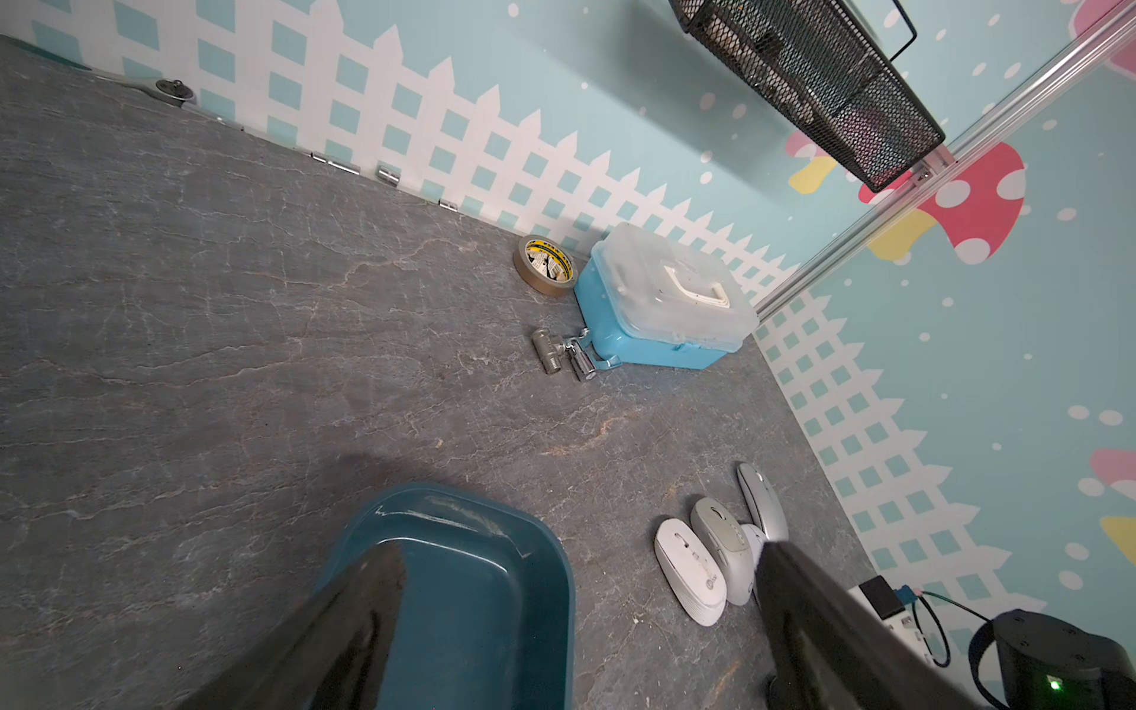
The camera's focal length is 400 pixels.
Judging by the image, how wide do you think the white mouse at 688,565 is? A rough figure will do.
Roughly 2 inches
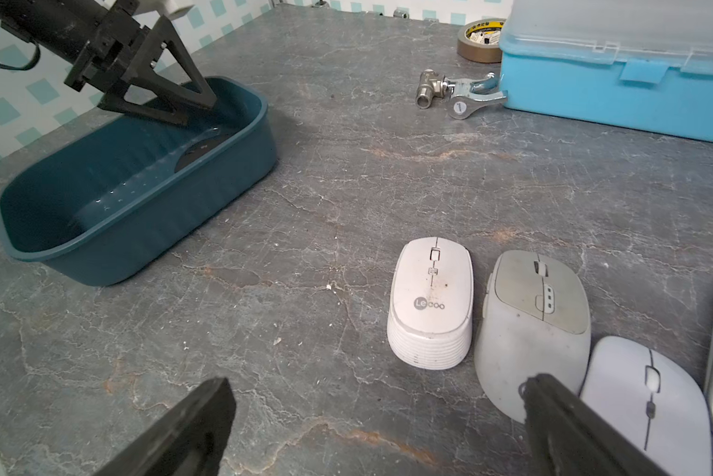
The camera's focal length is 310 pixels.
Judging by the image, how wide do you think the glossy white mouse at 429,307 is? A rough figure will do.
Roughly 2 inches
